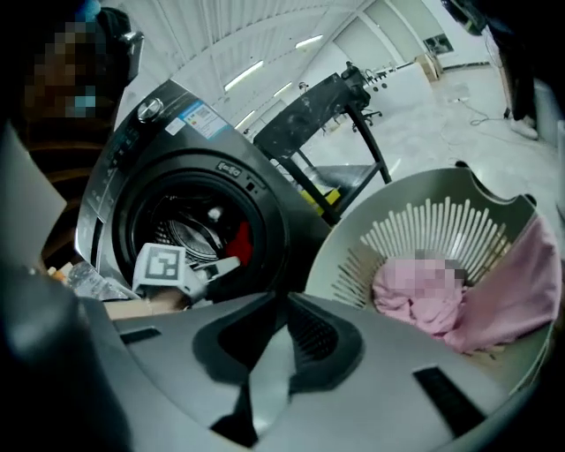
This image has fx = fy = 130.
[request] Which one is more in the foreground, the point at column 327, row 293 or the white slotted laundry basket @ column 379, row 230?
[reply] the point at column 327, row 293
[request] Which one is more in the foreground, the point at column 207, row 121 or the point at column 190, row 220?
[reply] the point at column 207, row 121
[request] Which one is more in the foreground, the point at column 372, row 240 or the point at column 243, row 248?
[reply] the point at column 372, row 240
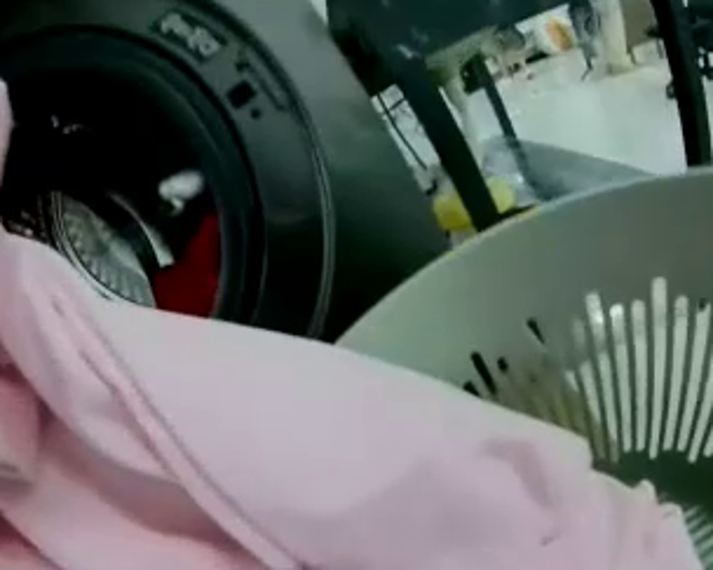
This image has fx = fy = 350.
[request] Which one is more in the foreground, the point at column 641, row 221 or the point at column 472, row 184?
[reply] the point at column 641, row 221
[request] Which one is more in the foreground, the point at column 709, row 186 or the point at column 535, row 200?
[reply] the point at column 709, row 186
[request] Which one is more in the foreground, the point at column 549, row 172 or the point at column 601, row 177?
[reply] the point at column 601, row 177
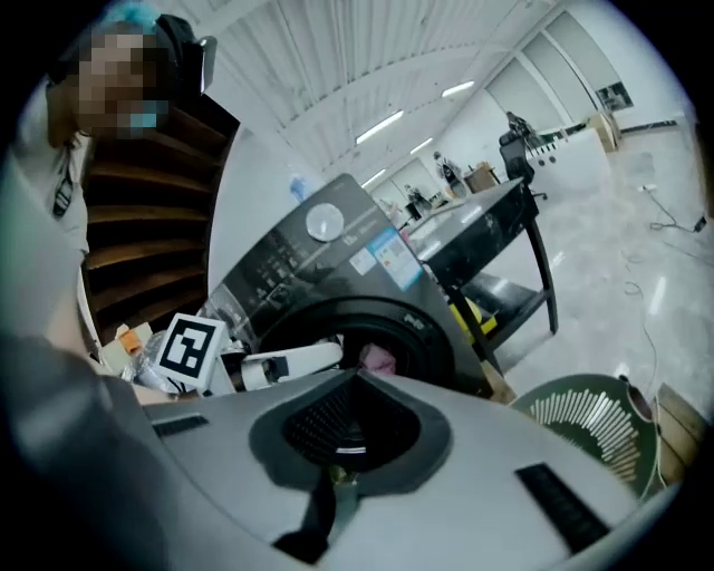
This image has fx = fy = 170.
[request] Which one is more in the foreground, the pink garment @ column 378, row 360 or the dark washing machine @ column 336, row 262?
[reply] the dark washing machine
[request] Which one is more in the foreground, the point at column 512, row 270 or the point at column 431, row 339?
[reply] the point at column 431, row 339
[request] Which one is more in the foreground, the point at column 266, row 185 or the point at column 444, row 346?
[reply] the point at column 444, row 346
